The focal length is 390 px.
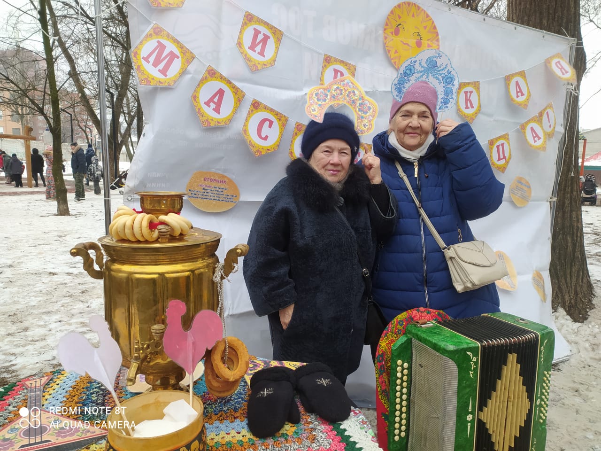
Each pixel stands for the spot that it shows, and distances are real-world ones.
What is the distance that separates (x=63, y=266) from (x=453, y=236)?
4721 mm

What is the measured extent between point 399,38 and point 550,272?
254 cm

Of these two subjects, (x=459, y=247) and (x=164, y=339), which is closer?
(x=164, y=339)

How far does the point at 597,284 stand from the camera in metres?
4.32

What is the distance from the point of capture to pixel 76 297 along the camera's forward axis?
3756mm

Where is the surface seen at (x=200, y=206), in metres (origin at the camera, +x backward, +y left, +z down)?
(-2.18, 0.56, -0.11)

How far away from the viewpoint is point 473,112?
2.80 meters

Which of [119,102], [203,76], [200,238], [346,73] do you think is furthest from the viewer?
[119,102]

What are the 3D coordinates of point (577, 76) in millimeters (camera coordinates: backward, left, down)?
(-3400, -2433, -1308)

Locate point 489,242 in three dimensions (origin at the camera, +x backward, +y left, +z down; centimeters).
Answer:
(-298, -145, 13)

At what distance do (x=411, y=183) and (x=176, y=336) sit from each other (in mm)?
1300

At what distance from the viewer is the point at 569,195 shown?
11.4 ft

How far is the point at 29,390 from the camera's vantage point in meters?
1.05

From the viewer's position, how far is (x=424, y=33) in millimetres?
2582

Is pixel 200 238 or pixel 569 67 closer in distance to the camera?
pixel 200 238

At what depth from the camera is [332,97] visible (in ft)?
5.92

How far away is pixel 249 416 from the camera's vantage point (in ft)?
3.09

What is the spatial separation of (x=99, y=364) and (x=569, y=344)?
356 centimetres

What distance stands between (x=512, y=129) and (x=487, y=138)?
0.24 metres

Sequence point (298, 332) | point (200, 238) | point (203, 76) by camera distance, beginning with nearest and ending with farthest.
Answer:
1. point (200, 238)
2. point (298, 332)
3. point (203, 76)

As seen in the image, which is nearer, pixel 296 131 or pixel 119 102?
pixel 296 131

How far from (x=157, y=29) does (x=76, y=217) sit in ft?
23.8

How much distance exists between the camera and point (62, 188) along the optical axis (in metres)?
7.81
